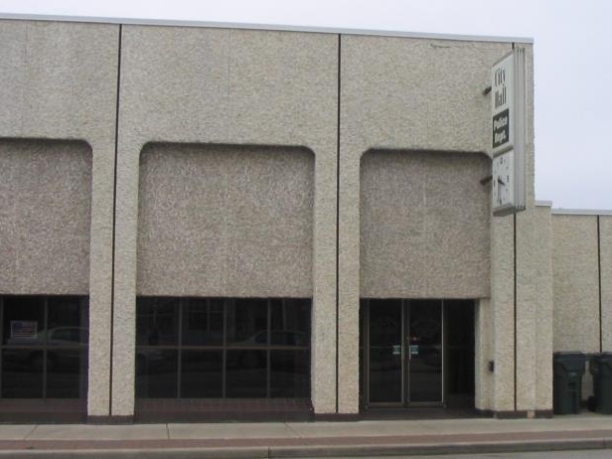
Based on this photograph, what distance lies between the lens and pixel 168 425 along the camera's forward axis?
648 inches

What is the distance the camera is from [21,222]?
16805 millimetres

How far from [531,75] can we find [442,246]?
3382mm

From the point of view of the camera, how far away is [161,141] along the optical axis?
55.1 ft

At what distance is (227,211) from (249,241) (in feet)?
2.08

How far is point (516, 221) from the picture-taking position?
17366mm

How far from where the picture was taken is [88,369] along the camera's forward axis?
1654 cm

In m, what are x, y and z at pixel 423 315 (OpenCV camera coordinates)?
(2.10, 1.54, 18.22)

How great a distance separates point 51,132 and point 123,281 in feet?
8.66

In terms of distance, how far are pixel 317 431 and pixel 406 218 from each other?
3.99 metres

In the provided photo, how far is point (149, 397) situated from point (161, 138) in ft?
14.0

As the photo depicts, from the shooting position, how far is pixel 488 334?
57.3ft

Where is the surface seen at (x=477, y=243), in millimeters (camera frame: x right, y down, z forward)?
(2952, 248, 17506)

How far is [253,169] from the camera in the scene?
17183 millimetres

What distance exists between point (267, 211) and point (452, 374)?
4.51m

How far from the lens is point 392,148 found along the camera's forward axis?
17.2 meters

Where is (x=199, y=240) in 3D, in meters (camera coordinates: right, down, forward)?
(-1.75, 0.19, 16.98)

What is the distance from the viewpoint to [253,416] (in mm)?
16979
